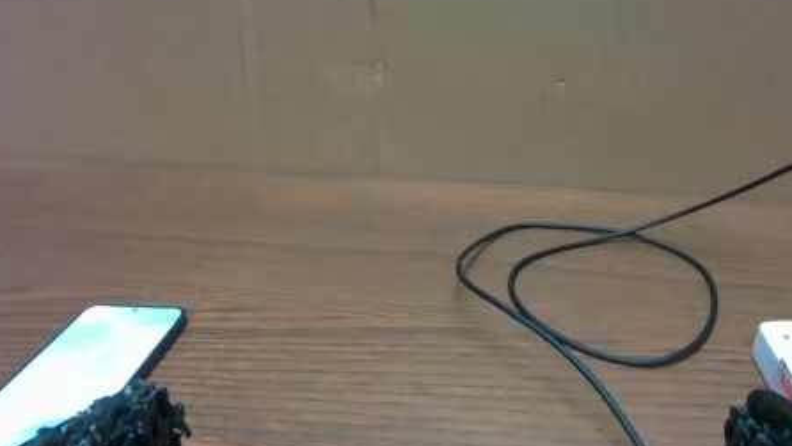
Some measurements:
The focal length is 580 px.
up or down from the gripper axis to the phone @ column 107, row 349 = down
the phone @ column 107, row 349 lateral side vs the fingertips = left
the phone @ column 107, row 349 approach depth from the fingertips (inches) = 8.8
